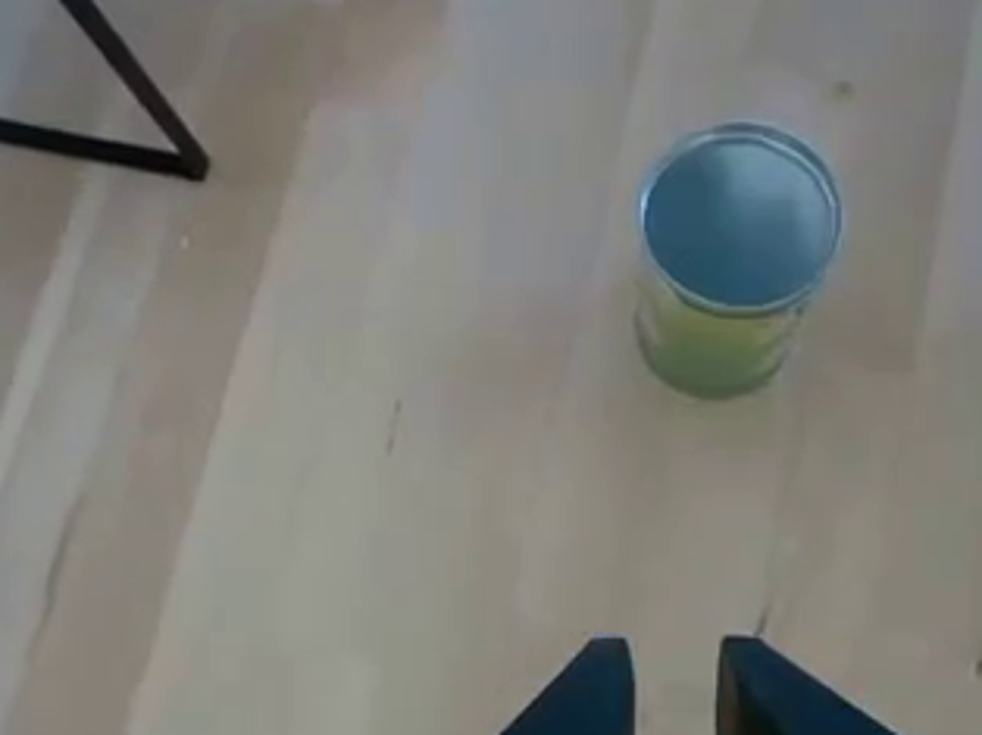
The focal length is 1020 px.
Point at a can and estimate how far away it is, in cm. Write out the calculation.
Position in the image: (739, 198)
Edges: (647, 257), (831, 262)
Size in pixels = √((831 - 647)² + (262 - 257)²) = 184 px
Physical size ≈ 6.1 cm
Depth = focal length × physical size / size in pixels = 1020 × 6.1 / 184 = 33.8 cm
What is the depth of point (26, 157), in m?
0.46
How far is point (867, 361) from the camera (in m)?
0.43
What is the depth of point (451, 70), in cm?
45.9
